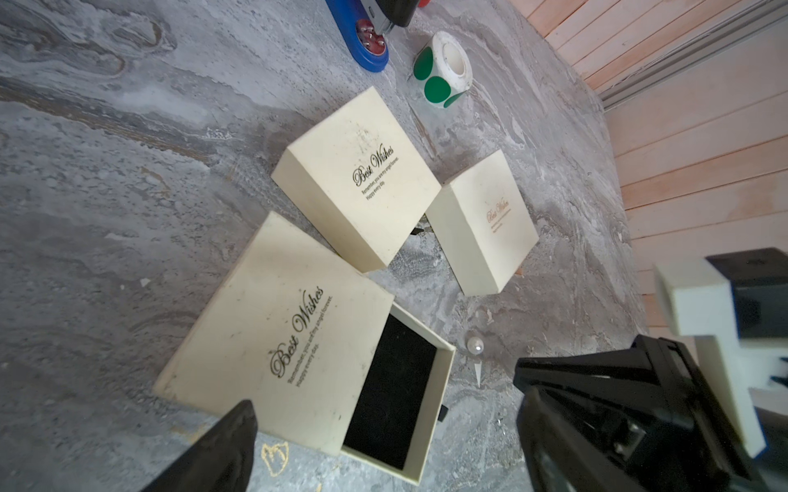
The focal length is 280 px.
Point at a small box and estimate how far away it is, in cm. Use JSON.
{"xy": [354, 175], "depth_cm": 15.6}
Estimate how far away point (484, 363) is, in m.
0.24
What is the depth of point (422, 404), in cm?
17.2
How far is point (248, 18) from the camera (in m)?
0.17
